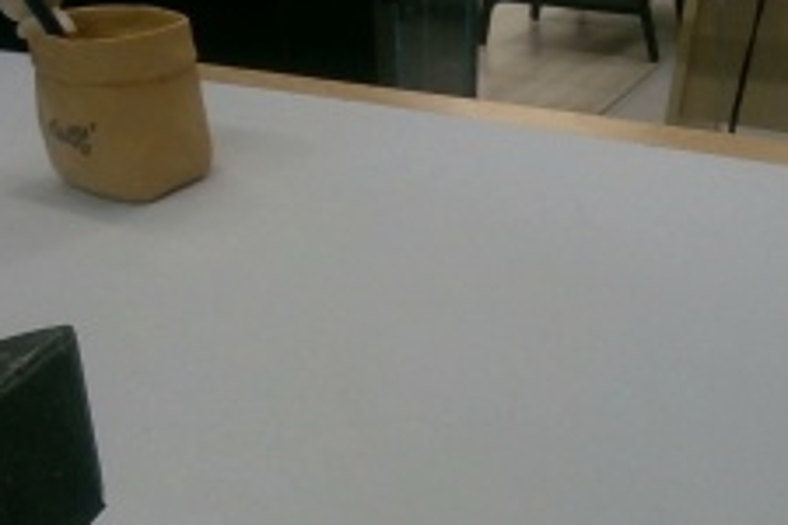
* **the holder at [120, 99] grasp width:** 7.6cm
